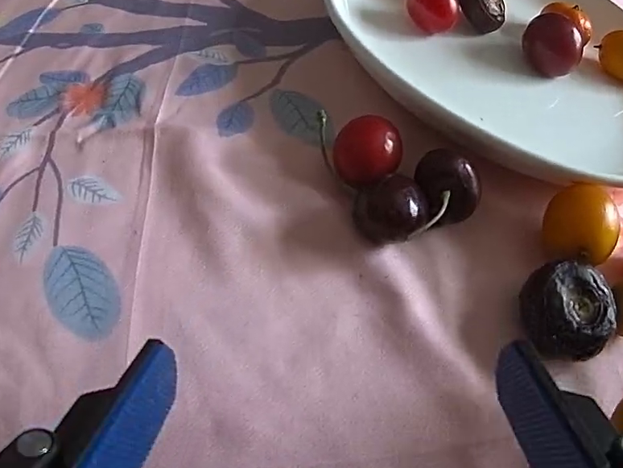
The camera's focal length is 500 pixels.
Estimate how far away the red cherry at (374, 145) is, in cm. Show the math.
Physical size ≈ 3.1 cm
Endpoints: (332, 167), (399, 133)
Apparent size = √((399 − 332)² + (167 − 133)²) = 75 px
Distance = focal length × physical size / apparent size = 500 × 3.1 / 75 = 20.7 cm
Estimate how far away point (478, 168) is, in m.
0.228
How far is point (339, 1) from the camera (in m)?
0.242
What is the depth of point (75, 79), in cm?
22.7
